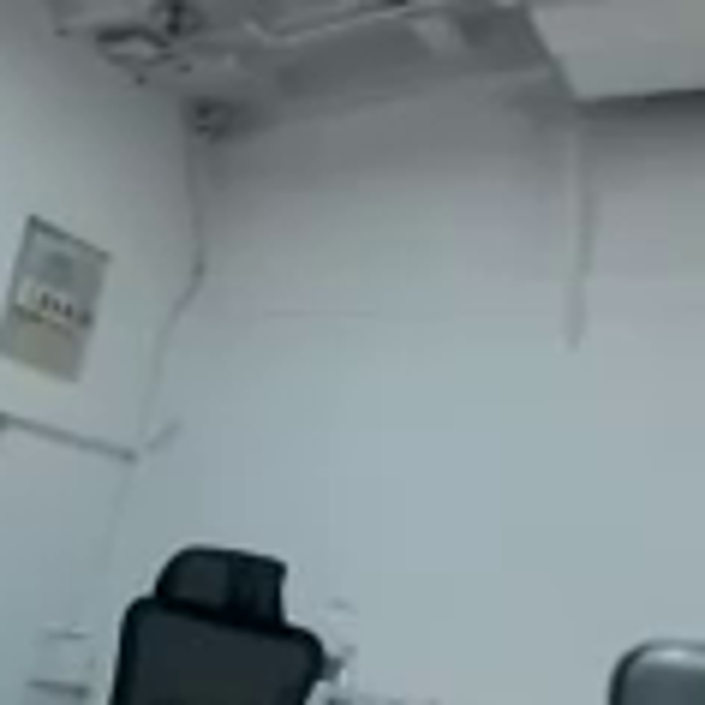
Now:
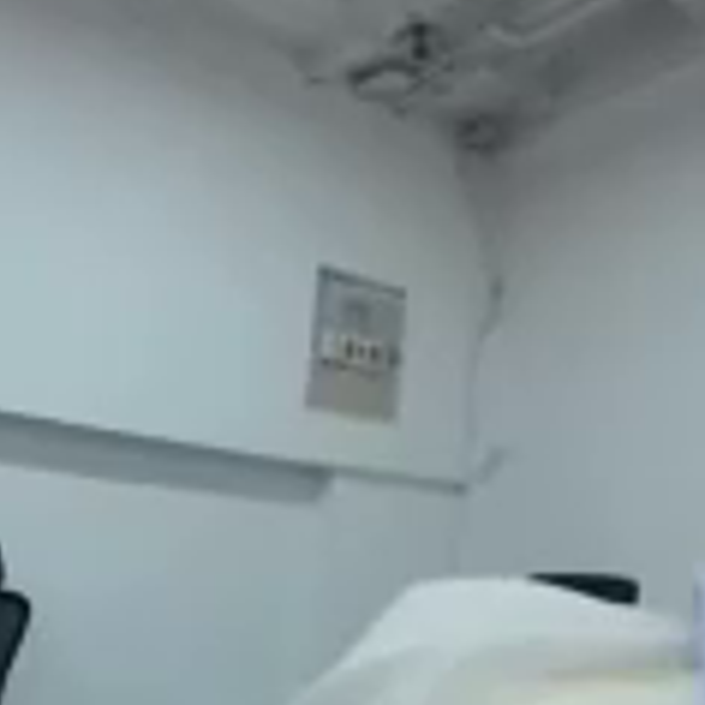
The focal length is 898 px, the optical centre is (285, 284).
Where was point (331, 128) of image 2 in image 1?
[69, 81]
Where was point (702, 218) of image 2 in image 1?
[401, 242]
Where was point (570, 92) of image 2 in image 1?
[305, 100]
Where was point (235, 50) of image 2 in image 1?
out of view
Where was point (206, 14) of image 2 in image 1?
out of view
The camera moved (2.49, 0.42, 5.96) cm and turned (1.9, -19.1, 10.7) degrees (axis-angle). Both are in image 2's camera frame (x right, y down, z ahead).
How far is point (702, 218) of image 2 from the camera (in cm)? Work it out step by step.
In image 1: (401, 242)
Lens distortion: too large to triangulate
Estimated depth ≈ 310.6 cm
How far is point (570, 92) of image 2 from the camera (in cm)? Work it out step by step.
In image 1: (305, 100)
Lens distortion: too large to triangulate
Estimated depth ≈ 373.7 cm
